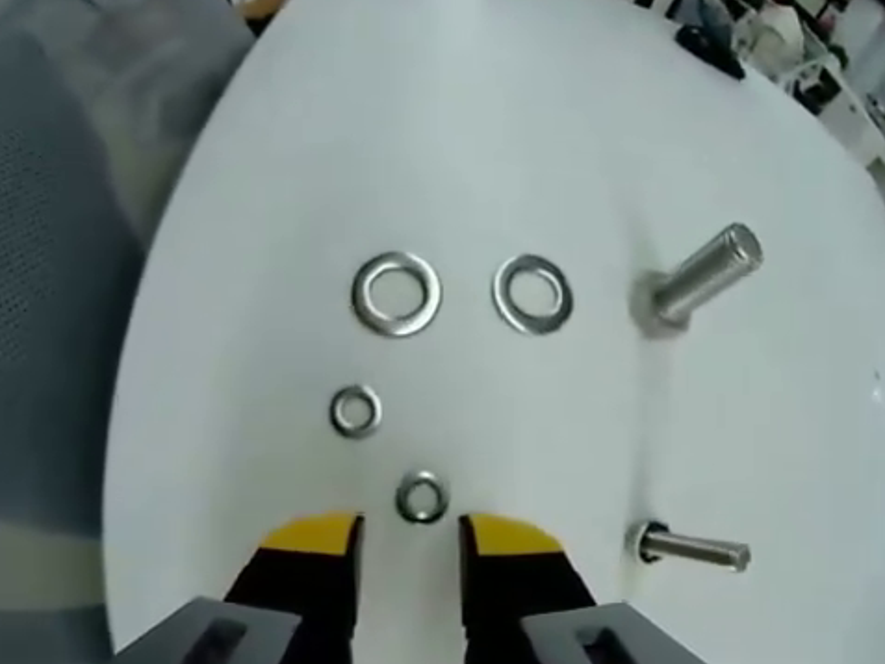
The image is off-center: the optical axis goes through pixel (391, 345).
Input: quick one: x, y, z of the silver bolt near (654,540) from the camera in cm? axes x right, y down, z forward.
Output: (10.0, 7.7, 11.6)
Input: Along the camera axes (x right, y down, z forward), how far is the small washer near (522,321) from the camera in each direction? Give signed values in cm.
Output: (5.0, -0.9, 15.2)
